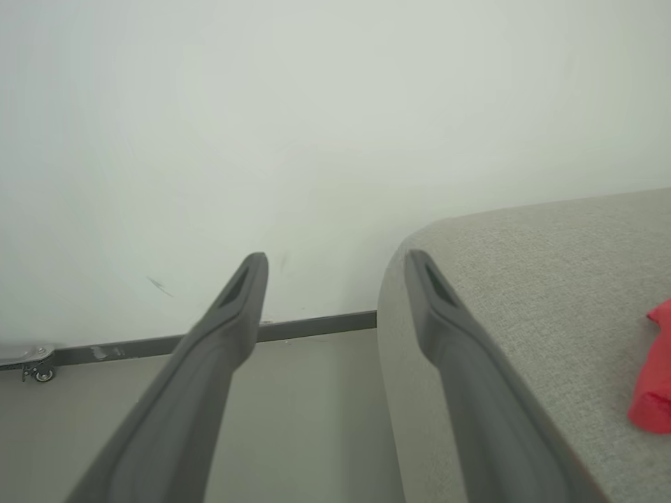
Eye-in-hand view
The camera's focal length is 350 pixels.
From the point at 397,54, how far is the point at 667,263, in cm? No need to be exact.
Around 44 cm.
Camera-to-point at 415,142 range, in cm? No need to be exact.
It's about 60 cm away.
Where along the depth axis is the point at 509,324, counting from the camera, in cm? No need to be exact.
About 25 cm.
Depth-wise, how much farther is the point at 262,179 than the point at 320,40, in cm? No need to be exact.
Roughly 9 cm farther from the camera.
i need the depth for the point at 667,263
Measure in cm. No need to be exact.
Maybe 26 cm.
